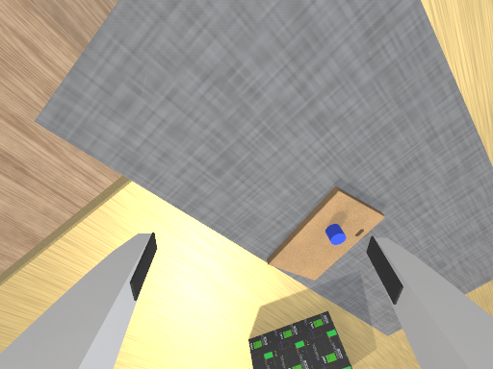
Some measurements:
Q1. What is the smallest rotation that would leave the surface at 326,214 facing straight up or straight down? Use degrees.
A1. 0

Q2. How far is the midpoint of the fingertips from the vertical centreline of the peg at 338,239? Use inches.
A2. 6.9

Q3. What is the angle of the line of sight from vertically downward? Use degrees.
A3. 36

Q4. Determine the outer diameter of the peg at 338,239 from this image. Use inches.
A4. 0.7

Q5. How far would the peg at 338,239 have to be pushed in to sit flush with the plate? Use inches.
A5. 0.6

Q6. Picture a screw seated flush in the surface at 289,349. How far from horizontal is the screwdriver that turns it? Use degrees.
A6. 0

